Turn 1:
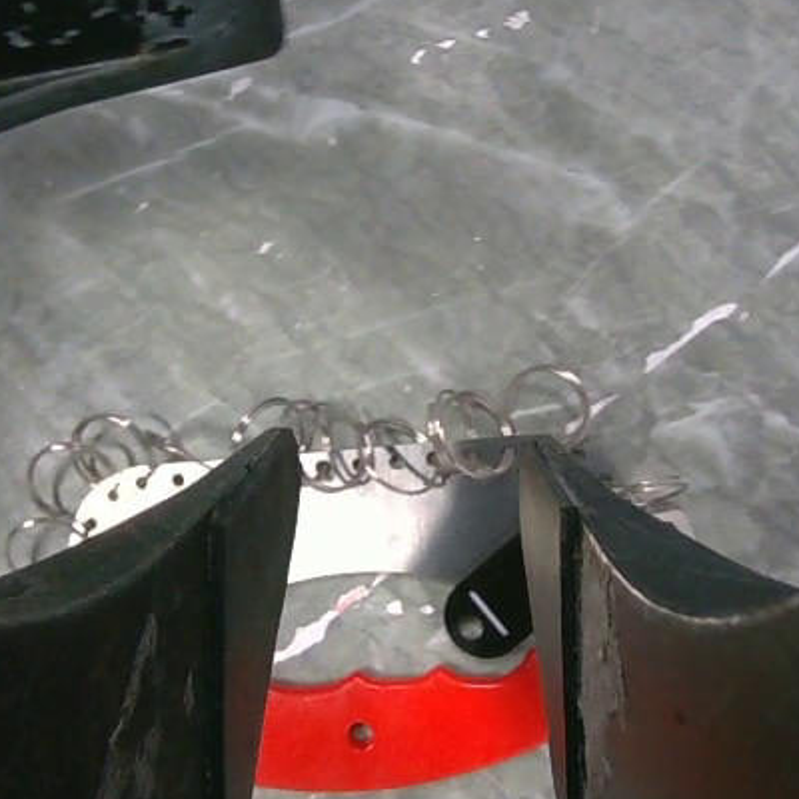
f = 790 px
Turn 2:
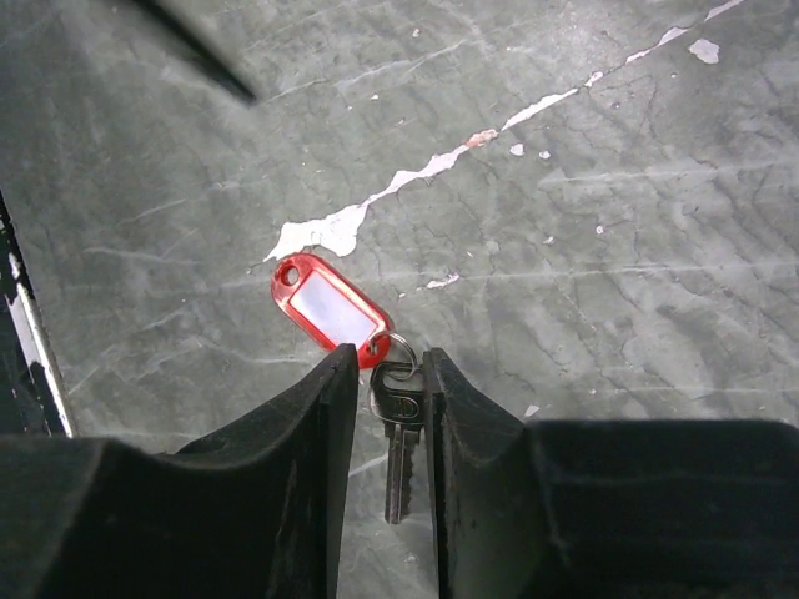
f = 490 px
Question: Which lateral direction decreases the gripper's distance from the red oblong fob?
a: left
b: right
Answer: a

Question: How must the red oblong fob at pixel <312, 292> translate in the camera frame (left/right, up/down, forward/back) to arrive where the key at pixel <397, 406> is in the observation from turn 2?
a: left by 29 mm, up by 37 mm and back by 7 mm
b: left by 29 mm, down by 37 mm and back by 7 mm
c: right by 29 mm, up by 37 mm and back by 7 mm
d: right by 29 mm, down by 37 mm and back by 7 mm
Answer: d

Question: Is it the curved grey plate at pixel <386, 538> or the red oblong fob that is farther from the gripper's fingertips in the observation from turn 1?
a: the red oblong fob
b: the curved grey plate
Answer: a

